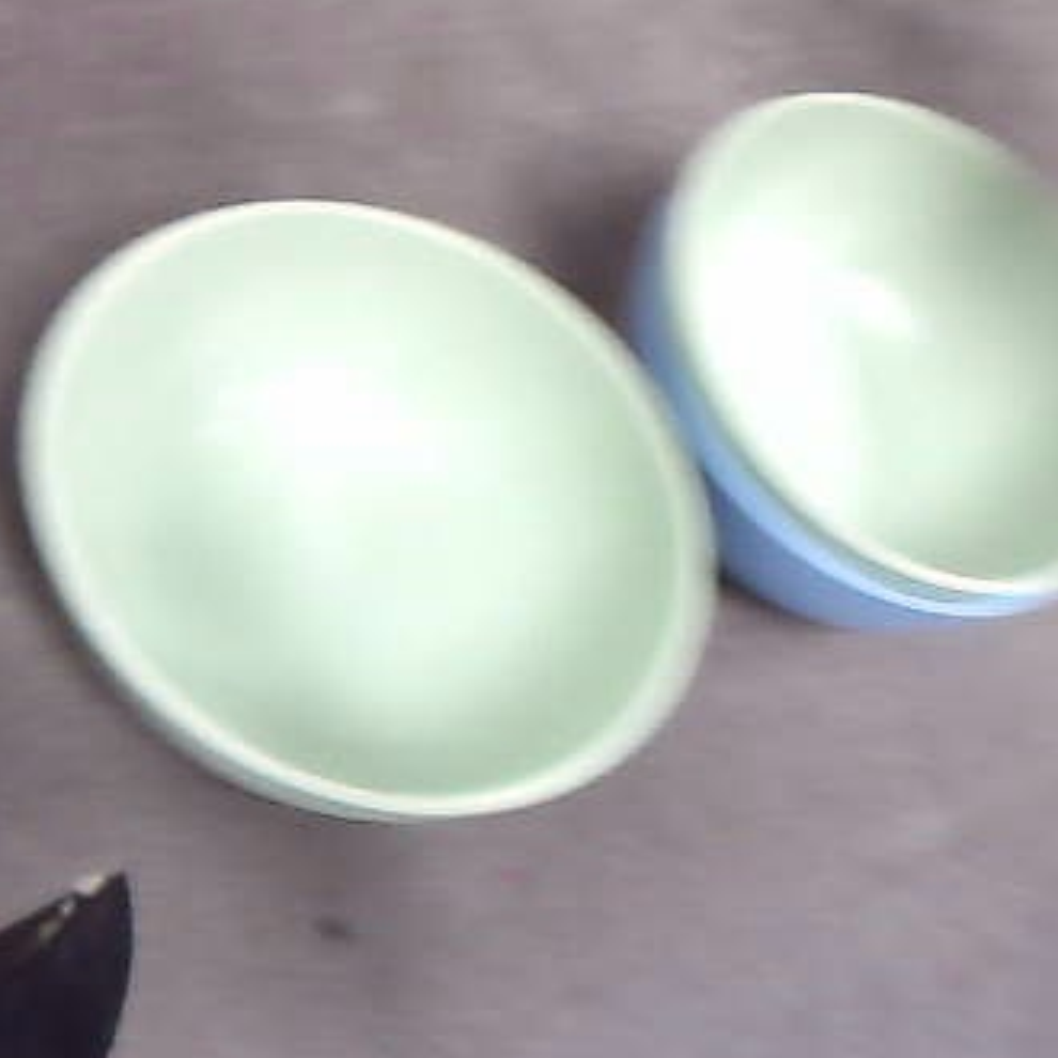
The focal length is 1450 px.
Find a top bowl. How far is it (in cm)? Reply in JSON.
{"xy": [363, 504], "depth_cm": 34.9}
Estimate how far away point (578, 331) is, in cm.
33.8
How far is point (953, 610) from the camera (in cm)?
34.8
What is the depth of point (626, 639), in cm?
31.8
